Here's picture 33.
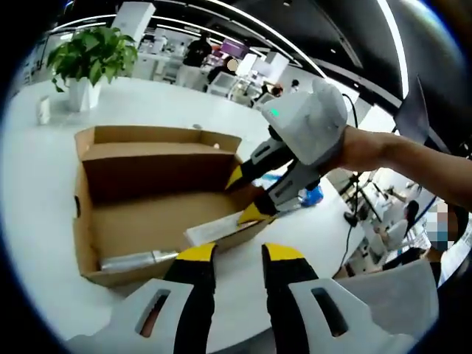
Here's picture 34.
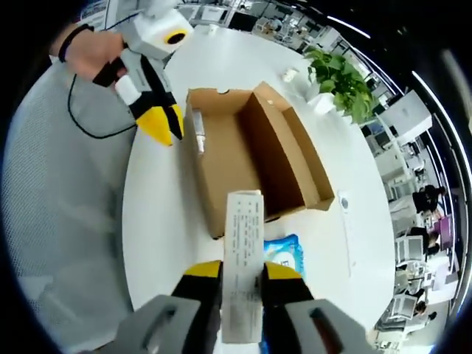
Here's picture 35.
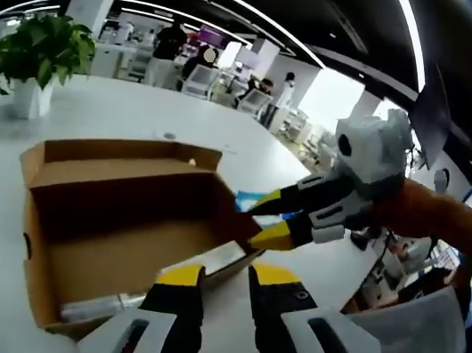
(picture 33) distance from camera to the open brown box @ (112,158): 7 in
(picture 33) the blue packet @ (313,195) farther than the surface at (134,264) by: 13 in
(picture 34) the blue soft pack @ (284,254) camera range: 11 in
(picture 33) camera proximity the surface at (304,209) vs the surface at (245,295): the surface at (245,295)
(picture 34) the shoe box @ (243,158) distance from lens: 14 in
